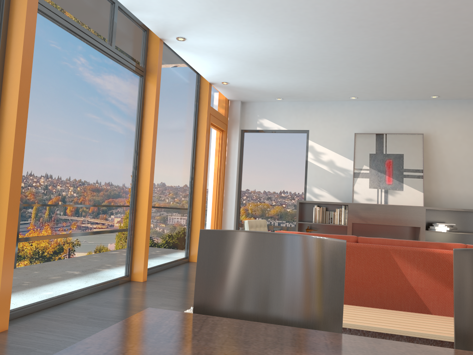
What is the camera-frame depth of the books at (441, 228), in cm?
692.5
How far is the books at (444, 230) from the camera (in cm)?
692.2
